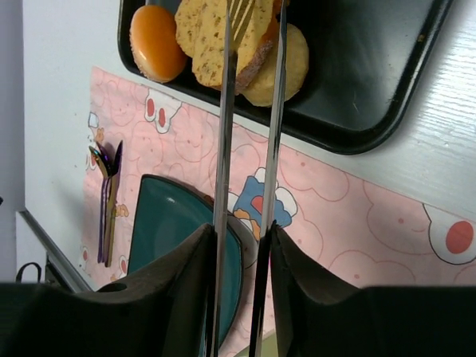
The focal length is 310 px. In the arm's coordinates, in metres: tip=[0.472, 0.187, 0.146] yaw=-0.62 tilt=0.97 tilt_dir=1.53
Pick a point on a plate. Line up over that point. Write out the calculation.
Plate: at (171, 211)
Where the gripper would land: (345, 202)
Offset right in the image ≈ -0.201 m
Offset up in the image ≈ -0.029 m
Image right, in the arm's axes = (cos(yaw), sin(yaw)) = (cos(-0.62), sin(-0.62)) = (0.814, -0.581)
Image up, in the arm's axes = (-sin(yaw), cos(yaw)) = (0.581, 0.814)
Move = offset right · image right + offset up · image up = -0.201 · (0.814, -0.581) + (-0.029) · (0.581, 0.814) = (-0.180, 0.093) m
New position = tip + move = (0.472, 0.187) + (-0.180, 0.093) = (0.292, 0.280) m
Length of the move = √((-0.180)² + 0.093²) = 0.203 m
Lined up before moving (within 0.02 m)? 0.203 ≥ 0.02, so no
